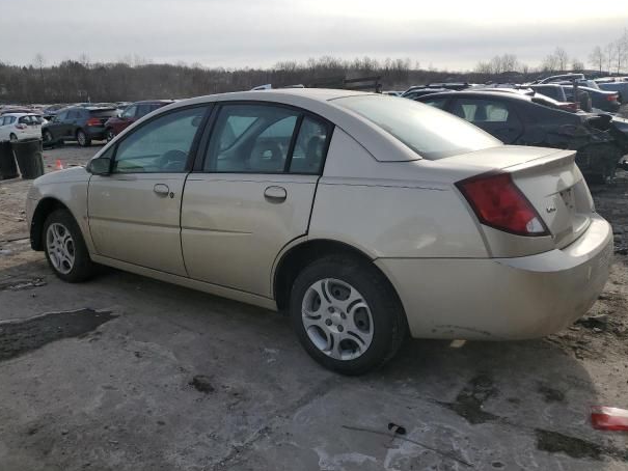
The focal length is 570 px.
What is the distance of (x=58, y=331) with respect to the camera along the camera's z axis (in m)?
4.12

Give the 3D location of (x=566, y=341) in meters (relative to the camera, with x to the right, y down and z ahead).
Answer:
(1.64, 0.69, 3.70)

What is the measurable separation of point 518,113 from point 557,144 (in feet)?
2.38

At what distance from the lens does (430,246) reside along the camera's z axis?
9.43 feet

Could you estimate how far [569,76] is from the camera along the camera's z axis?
27.9m

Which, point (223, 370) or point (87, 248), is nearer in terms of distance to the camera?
point (223, 370)

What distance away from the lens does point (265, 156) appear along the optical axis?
360cm

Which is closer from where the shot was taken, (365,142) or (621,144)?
(365,142)

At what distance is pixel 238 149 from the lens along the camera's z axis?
12.4 feet

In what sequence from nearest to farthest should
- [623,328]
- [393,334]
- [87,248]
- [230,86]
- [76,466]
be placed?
[76,466] < [393,334] < [623,328] < [87,248] < [230,86]

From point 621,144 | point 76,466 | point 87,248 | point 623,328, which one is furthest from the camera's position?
point 621,144

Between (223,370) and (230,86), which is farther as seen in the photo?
(230,86)

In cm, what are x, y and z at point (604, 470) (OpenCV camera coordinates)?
(125, 101, 245)

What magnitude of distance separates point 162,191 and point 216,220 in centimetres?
59

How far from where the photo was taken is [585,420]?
2827mm

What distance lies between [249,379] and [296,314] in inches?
18.4

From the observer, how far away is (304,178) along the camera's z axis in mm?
3321

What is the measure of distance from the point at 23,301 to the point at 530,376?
398 cm

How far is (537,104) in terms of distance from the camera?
8380 mm

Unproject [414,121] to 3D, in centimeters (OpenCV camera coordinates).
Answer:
(65, -73, 364)

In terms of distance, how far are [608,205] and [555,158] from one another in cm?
541

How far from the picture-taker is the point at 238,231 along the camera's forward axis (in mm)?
3619

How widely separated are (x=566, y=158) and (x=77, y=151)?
816 inches
